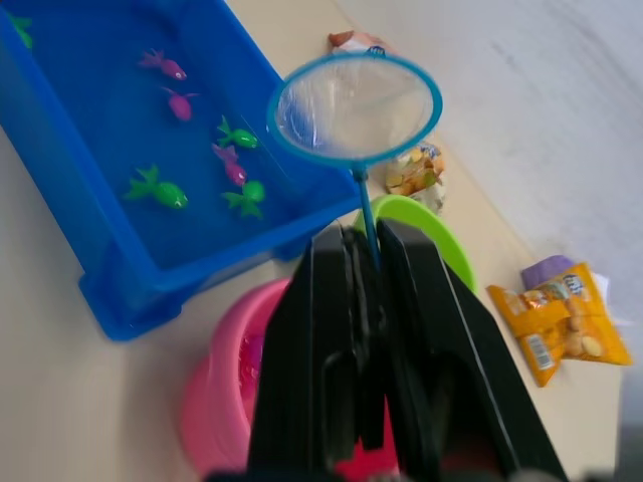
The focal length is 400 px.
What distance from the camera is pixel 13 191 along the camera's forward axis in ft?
0.74

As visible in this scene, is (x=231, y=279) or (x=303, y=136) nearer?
(x=303, y=136)

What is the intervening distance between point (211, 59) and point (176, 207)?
0.17 m

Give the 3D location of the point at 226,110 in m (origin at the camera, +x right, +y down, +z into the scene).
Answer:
(-0.089, -0.119, 0.366)

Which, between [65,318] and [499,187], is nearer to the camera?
[65,318]

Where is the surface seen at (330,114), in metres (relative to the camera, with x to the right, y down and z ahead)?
(0.003, -0.053, 0.171)

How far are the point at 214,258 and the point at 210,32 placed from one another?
257 mm

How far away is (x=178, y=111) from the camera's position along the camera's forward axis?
1.063 feet

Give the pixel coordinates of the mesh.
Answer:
(354, 106)

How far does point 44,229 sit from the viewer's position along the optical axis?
8.91 inches

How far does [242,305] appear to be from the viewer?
20.2 cm

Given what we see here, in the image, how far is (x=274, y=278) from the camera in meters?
0.29

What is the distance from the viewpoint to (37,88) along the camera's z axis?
0.645 feet

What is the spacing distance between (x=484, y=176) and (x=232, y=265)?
2.092 ft

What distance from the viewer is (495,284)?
56.4cm

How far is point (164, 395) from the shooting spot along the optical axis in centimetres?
22.0

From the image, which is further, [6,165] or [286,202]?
[286,202]

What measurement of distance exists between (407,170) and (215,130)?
240 mm
